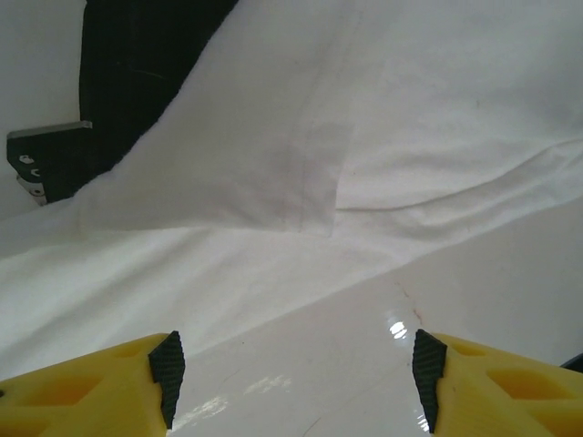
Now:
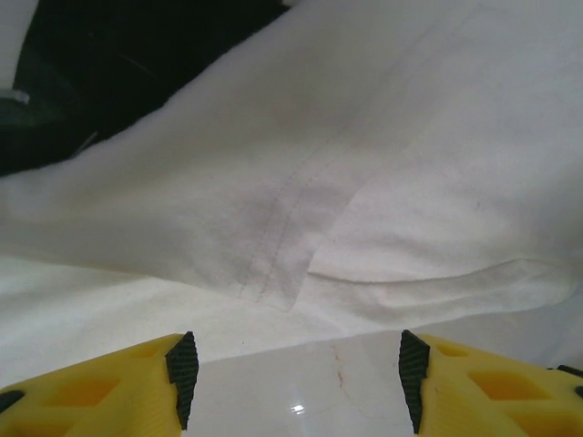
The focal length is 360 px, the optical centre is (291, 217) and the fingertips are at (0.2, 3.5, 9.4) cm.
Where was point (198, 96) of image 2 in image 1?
[200, 78]
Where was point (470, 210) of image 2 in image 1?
[472, 111]
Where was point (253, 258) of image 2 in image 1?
[285, 195]
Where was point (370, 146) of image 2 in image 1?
[351, 79]
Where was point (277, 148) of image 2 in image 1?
[274, 102]
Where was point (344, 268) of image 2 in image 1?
[374, 197]
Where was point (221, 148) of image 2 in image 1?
[231, 114]
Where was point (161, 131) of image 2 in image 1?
[182, 113]
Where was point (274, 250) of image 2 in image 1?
[301, 185]
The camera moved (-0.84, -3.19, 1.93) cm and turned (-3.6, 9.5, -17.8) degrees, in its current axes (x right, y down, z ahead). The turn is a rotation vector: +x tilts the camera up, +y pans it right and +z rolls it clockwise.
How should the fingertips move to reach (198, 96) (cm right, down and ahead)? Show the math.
Same point in image 1: (200, 78)
Lens distortion: small
Corrected for the turn = (200, 78) rotated by (3.6, -9.5, 17.8) degrees = (186, 11)
Parallax in y = 11 − 96 = -85 px
Pixels from centre = 11 − 217 = -206 px
Depth = (focal length × move down − pixels from centre × move ahead) / parallax = (360 × (-3.19) − (-206) × 1.93) / (-85) = (-1148.4 − (-397.58)) / (-85) = -750.82 / (-85) = 8.8 cm
Right of the camera = (x − centre x) × depth / focal length = (198 − 291) × 8.8 / 360 = -2.3 cm
Down from the camera = (y − centre y) × depth / focal length = (96 − 217) × 8.8 / 360 = -3.0 cm
From the fingertips = (right, down, depth) − fingertips = (-2.3, -3.0, 8.8) − (0.2, 3.5, 9.4) = (-2.5, -6.5, -0.6) cm
Between the fingers? no
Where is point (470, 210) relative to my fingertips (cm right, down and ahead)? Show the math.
Same point in image 1: (472, 111)
Lens distortion: small
Corrected for the turn = (472, 111) rotated by (3.6, -9.5, 17.8) degrees = (430, 143)
Parallax in y = 143 − 210 = -67 px
Pixels from centre = 143 − 217 = -74 px
Depth = (focal length × move down − pixels from centre × move ahead) / parallax = (360 × (-3.19) − (-74) × 1.93) / (-67) = (-1148.4 − (-142.82)) / (-67) = -1005.58 / (-67) = 15.0 cm
Right of the camera = (x − centre x) × depth / focal length = (470 − 291) × 15.0 / 360 = 7.5 cm
Down from the camera = (y − centre y) × depth / focal length = (210 − 217) × 15.0 / 360 = -0.3 cm
From the fingertips = (right, down, depth) − fingertips = (7.5, -0.3, 15.0) − (0.2, 3.5, 9.4) = (7.3, -3.8, 5.6) cm
Between the fingers? no
